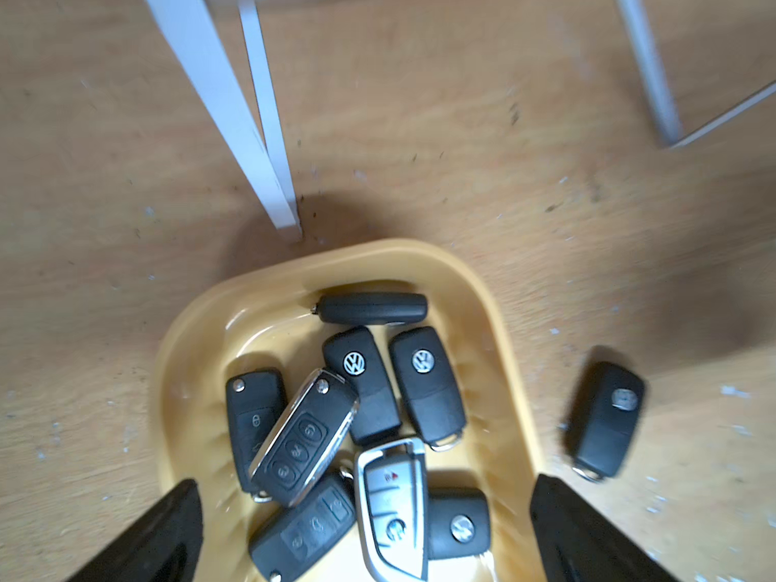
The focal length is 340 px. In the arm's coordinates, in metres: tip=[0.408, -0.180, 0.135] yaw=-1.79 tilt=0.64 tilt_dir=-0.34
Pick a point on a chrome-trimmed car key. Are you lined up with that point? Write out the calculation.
Chrome-trimmed car key: at (389, 467)
Spot straight below the gripper: (347, 427)
Error right in the picture ≈ 0.024 m
Error up in the picture ≈ -0.020 m
Picture right, in the arm's axes = (cos(yaw), sin(yaw)) = (cos(-1.79), sin(-1.79)) = (-0.217, -0.976)
Picture up, in the arm's axes = (-sin(yaw), cos(yaw)) = (0.976, -0.217)
Move = error right * picture right + error up * picture up = 0.024 * (-0.217, -0.976) + (-0.020) * (0.976, -0.217) = (-0.025, -0.019) m
New position = tip + move = (0.408, -0.180) + (-0.025, -0.019) = (0.383, -0.199) m
Distance to move = sqrt((-0.025)^2 + (-0.019)^2) = 0.031 m
Lined up (within 0.02 m)? 0.031 >= 0.02, so no
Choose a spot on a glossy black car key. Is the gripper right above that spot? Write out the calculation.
Glossy black car key: at (420, 363)
Spot straight below the gripper: (347, 427)
Error right in the picture ≈ 0.044 m
Error up in the picture ≈ 0.032 m
Picture right, in the arm's axes = (cos(yaw), sin(yaw)) = (cos(-1.79), sin(-1.79)) = (-0.217, -0.976)
Picture up, in the arm's axes = (-sin(yaw), cos(yaw)) = (0.976, -0.217)
Move = error right * picture right + error up * picture up = 0.044 * (-0.217, -0.976) + 0.032 * (0.976, -0.217) = (0.022, -0.050) m
New position = tip + move = (0.408, -0.180) + (0.022, -0.050) = (0.430, -0.230) m
Distance to move = sqrt(0.022^2 + (-0.050)^2) = 0.055 m
Lined up (within 0.02 m)? 0.055 >= 0.02, so no
